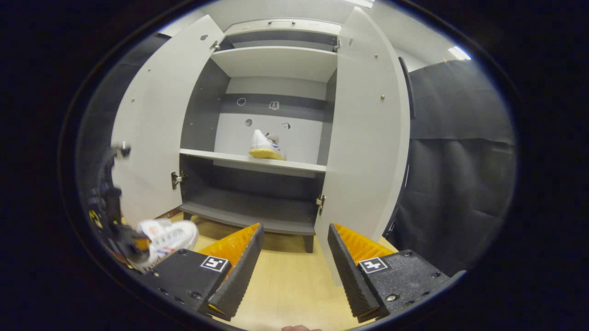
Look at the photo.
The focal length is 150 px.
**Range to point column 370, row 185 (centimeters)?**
It's about 16.5 centimeters away.

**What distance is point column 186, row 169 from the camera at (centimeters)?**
Approximately 40.6 centimeters.

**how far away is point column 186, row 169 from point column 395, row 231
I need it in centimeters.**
Roughly 141.7 centimeters.

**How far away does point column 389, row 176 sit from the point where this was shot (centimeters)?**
Roughly 13.0 centimeters from the viewpoint.

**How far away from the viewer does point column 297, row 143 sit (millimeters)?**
About 633 millimeters from the camera.

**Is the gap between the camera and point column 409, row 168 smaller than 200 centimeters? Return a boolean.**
true

